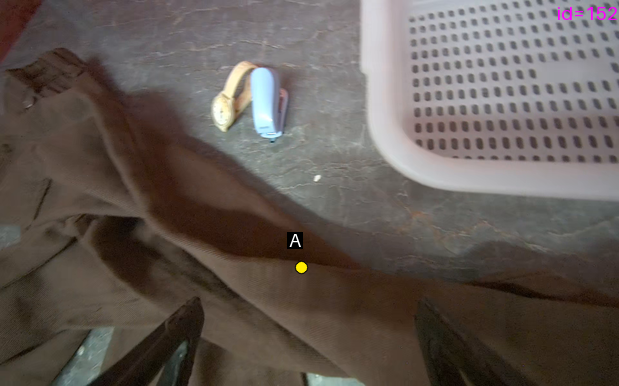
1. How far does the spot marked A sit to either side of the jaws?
left 0.001 meters
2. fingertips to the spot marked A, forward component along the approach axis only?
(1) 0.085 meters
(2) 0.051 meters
(2) 0.051 meters
